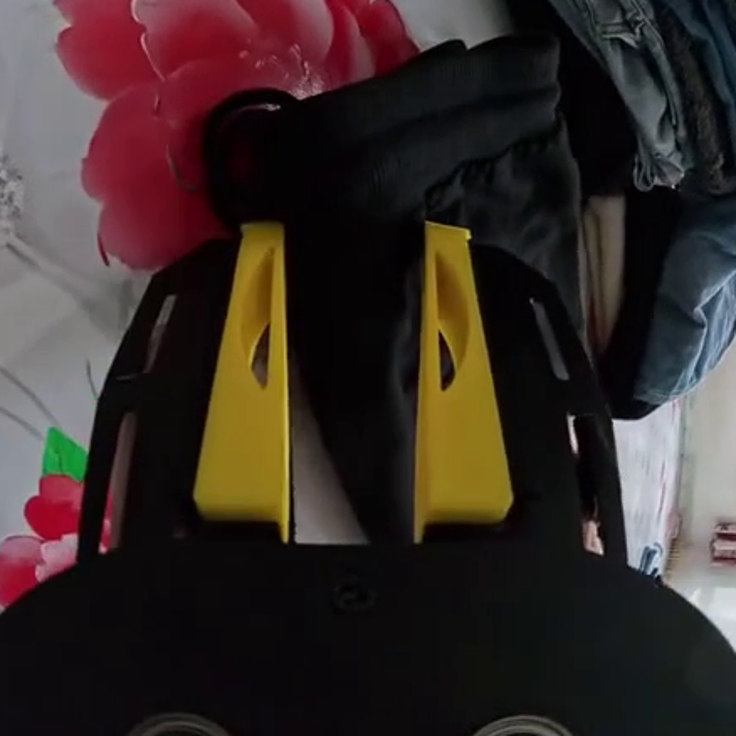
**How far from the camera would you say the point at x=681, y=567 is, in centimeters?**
201.8 cm

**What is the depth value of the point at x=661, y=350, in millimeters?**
451 mm

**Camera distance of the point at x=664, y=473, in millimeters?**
1334 mm

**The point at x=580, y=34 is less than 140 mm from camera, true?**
no

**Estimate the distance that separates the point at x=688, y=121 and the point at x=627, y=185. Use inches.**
3.2 in

